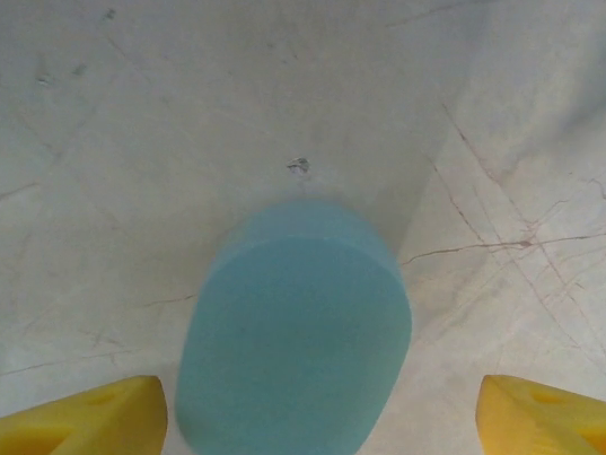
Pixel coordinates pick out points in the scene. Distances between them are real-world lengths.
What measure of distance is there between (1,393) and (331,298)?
3.74 inches

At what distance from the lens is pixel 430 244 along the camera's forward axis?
3.88 inches

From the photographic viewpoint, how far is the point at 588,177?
0.093 metres

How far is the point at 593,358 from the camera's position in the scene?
11.2 centimetres

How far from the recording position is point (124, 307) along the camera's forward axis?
10.4cm

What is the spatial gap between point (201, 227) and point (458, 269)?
0.193ft

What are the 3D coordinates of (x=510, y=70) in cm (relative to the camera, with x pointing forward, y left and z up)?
(8.4, -4.0, 3.0)

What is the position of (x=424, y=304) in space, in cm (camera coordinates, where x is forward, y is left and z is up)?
(10.5, -2.9, -1.8)

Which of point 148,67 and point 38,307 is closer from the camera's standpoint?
point 148,67

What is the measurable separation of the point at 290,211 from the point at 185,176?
23 millimetres

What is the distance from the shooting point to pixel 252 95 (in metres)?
0.086

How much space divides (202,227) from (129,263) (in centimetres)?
1.9

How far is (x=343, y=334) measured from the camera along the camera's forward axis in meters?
0.079

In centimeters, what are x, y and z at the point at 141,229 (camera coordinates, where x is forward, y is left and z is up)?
(9.7, 3.5, 0.0)

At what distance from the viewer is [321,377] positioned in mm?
82

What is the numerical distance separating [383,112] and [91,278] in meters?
0.074

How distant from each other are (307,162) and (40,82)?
0.174ft

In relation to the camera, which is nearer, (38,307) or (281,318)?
(281,318)

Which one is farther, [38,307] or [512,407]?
[38,307]

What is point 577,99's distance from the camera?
0.283 ft

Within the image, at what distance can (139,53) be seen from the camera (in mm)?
83
